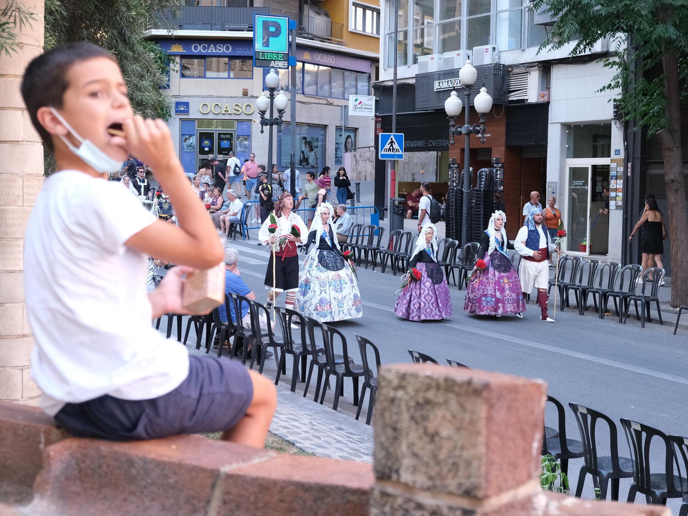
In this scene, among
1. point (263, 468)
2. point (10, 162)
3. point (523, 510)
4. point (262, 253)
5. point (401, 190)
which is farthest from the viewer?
point (401, 190)

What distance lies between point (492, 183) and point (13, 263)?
1872 centimetres

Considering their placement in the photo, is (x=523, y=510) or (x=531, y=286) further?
(x=531, y=286)

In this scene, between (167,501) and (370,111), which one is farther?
(370,111)

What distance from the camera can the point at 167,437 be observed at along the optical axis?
2.59m

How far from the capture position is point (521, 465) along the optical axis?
2.03m

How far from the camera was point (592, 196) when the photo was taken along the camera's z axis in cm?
2218

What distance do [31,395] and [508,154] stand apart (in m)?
20.5

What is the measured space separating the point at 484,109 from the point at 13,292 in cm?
1489

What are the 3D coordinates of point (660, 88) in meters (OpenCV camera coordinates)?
(5.33, -2.85, 15.05)

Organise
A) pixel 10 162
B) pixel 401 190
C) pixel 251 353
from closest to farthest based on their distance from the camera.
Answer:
1. pixel 10 162
2. pixel 251 353
3. pixel 401 190

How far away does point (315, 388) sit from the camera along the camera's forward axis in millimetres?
9038

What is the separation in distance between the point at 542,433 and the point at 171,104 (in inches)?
382

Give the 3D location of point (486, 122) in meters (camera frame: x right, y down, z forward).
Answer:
(4.06, -3.87, 25.48)

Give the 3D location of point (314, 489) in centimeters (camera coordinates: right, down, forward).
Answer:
(-8, 59, 229)

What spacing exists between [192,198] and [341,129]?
149 feet

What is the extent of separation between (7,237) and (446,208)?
2015cm

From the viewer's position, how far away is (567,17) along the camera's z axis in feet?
47.5

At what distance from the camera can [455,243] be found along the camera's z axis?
1767 cm

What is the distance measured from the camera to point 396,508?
2.02 metres

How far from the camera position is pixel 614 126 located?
20994 millimetres

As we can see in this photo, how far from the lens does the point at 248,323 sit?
10113 millimetres
